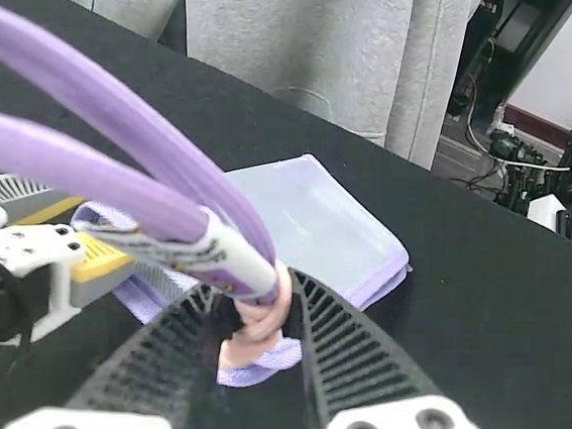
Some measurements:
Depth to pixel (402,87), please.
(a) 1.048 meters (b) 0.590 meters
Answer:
(b)
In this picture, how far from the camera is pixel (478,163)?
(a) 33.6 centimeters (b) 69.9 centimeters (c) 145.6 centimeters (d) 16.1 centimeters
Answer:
(c)
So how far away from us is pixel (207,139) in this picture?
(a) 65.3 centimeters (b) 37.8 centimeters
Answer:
(b)
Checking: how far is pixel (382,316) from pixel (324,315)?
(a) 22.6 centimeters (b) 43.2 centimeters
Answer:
(a)
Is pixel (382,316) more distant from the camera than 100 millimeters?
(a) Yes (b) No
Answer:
(a)
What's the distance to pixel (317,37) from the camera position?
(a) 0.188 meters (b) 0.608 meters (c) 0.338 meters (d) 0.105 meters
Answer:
(b)
